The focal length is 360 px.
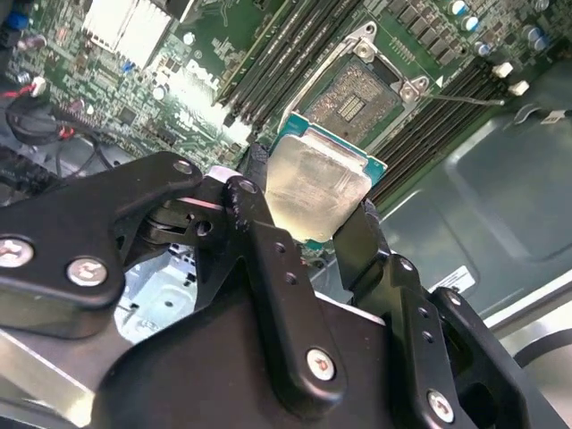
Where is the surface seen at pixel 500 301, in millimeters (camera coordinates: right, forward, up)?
(116, 188, -48)

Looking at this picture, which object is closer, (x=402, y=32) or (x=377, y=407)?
(x=377, y=407)

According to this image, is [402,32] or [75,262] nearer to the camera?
[75,262]

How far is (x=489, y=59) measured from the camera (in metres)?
0.236

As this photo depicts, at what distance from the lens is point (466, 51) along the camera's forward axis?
247mm

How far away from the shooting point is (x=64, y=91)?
264mm

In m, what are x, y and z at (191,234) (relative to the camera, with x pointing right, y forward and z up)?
(-0.027, 0.104, -0.006)

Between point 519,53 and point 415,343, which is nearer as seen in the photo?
point 415,343

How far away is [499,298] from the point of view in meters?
0.192

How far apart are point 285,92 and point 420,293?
196mm

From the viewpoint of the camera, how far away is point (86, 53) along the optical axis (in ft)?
0.814

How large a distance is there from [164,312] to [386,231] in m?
0.196

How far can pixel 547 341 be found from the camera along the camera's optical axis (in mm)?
310

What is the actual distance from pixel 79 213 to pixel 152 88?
222mm

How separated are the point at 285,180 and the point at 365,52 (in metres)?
0.151

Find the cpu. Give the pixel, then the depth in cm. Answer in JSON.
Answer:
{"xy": [315, 184], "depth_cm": 14.2}

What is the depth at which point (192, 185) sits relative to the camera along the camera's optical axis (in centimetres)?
10.0

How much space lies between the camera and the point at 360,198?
0.479ft
